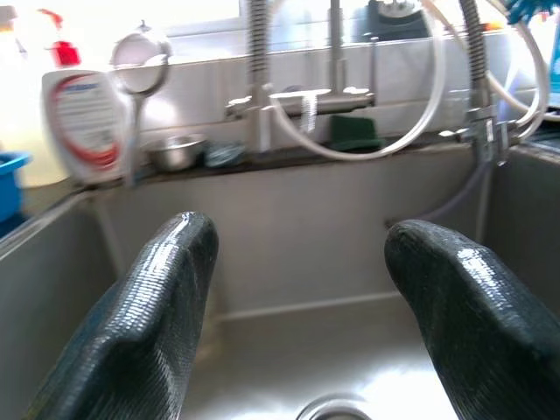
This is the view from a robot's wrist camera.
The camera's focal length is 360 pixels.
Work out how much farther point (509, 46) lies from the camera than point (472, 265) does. About 0.379m
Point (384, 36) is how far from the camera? About 0.491m
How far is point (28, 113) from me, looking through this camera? About 0.410m
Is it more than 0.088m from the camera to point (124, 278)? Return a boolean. False
